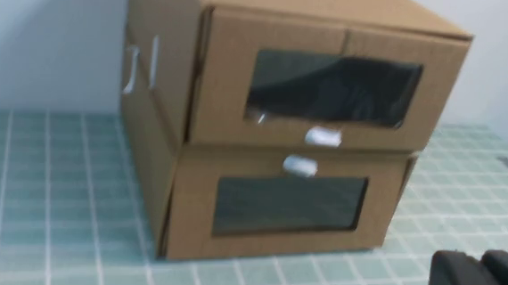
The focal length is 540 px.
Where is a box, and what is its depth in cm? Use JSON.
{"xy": [266, 50], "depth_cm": 46.1}
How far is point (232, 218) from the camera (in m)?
0.561
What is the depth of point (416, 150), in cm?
58.5
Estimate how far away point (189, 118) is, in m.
0.485
